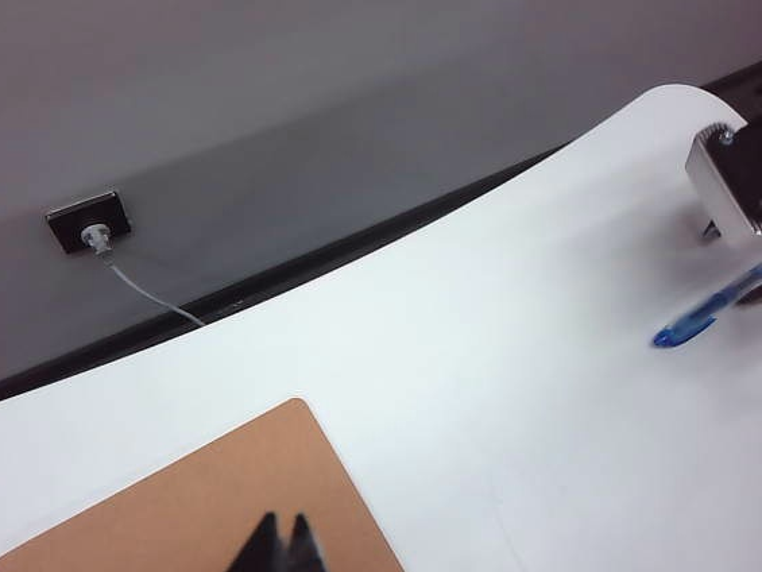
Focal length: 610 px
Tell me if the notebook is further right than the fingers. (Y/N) N
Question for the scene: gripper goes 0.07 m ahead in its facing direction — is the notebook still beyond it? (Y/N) Y
